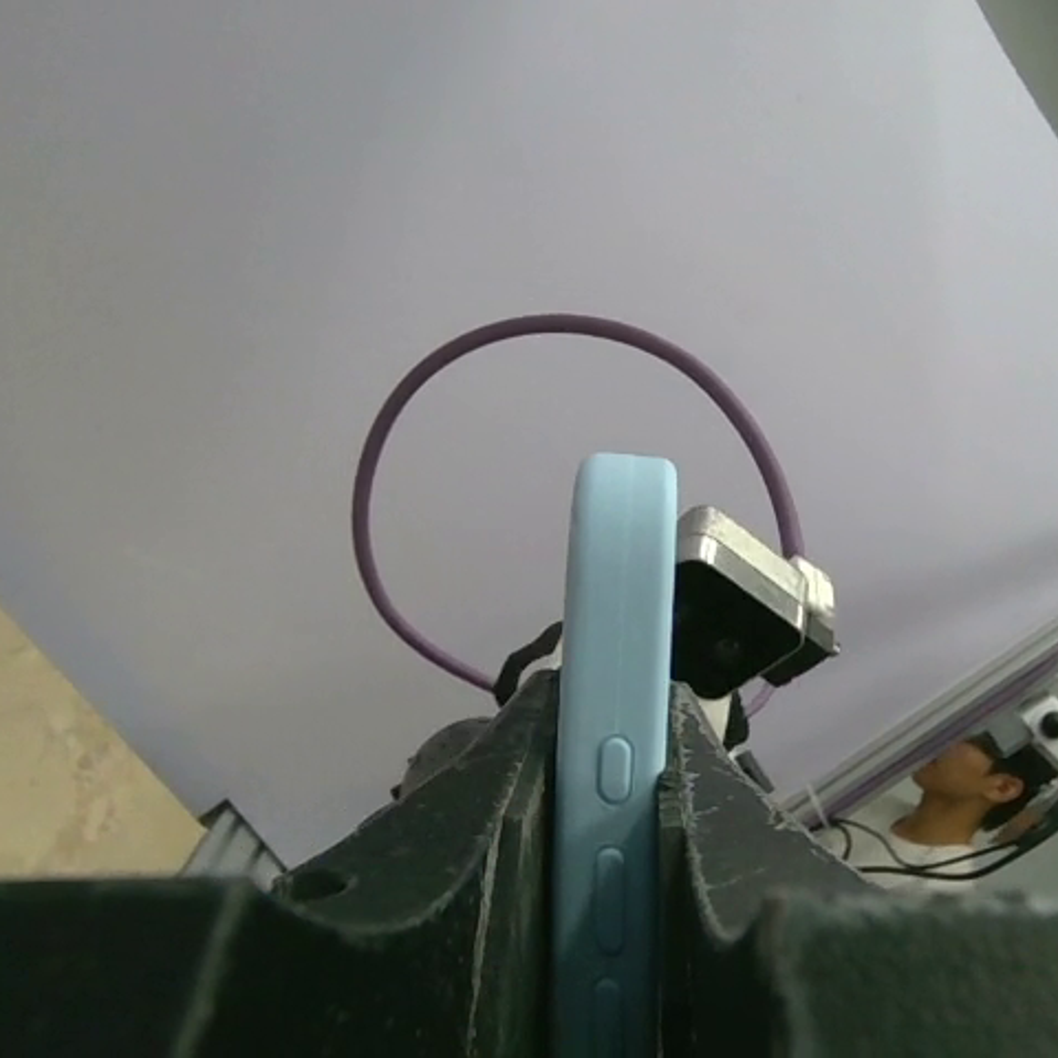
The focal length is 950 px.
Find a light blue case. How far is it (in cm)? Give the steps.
Pixel: (616, 627)
Opposite edges: (556, 754), (664, 758)
Apparent size = √((664 − 556)² + (758 − 754)²) = 108 px
Real size ≈ 1.2 cm
Distance = focal length × real size / apparent size = 950 × 1.2 / 108 = 10.6 cm
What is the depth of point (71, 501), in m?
0.735
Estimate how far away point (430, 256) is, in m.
0.733
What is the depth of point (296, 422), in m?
0.745
